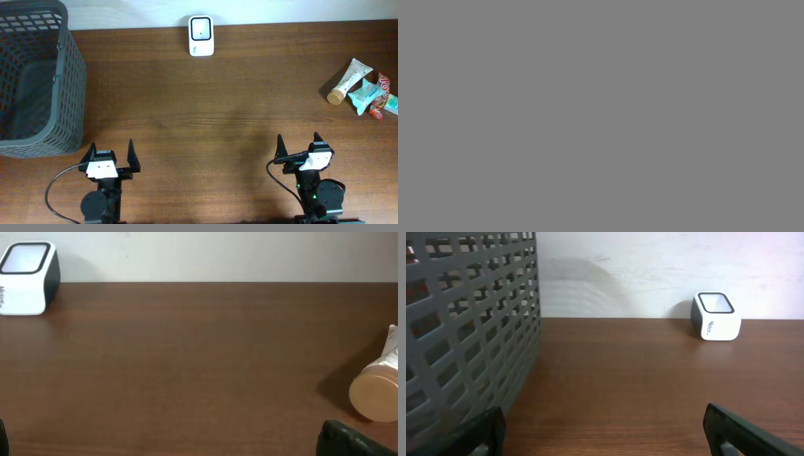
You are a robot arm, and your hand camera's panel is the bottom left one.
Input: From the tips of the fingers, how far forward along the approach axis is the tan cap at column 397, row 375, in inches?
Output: 6.7 in
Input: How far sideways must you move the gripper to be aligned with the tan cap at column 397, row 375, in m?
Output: Right 0.216 m
